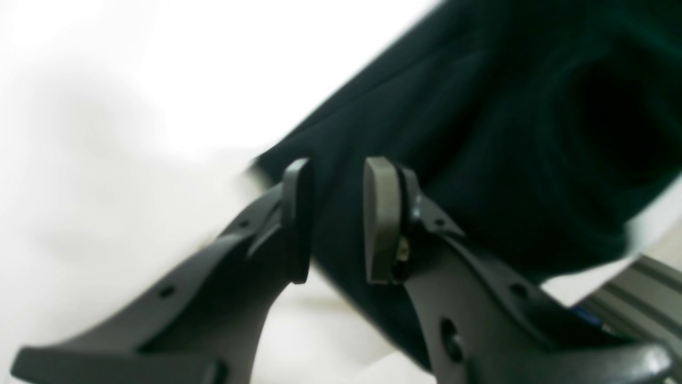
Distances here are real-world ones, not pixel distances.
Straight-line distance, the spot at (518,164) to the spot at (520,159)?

0.3 cm

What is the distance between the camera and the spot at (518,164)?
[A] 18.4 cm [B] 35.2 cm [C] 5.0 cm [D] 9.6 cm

A

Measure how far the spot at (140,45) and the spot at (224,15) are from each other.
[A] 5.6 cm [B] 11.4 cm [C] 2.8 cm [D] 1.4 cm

A

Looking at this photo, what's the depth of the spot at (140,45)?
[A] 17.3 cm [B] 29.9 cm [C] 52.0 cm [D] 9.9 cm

A

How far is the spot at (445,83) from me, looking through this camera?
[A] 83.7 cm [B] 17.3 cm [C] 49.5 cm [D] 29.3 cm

B

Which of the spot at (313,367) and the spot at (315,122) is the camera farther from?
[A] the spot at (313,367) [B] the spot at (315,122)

A

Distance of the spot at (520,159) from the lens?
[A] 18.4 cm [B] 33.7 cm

A

